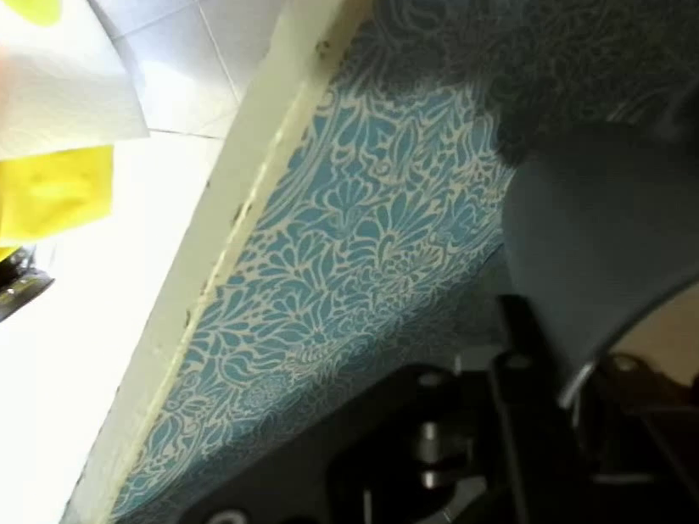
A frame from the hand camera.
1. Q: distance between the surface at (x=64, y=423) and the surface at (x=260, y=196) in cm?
About 67.8 cm.
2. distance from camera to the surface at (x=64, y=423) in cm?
About 75.9 cm.
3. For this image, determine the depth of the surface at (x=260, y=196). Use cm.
About 18.6 cm.
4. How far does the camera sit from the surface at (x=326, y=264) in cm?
About 22.4 cm.
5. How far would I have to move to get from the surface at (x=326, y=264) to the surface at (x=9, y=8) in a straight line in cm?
About 35.8 cm.
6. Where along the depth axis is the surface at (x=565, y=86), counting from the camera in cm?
About 23.8 cm.
